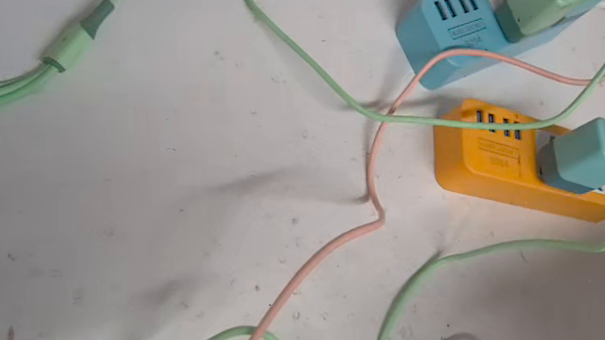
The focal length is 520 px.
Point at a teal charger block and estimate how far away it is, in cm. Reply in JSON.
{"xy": [580, 161], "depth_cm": 31.5}
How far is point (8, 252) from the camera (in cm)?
22.2
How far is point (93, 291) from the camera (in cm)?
23.3
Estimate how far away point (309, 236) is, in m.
0.289
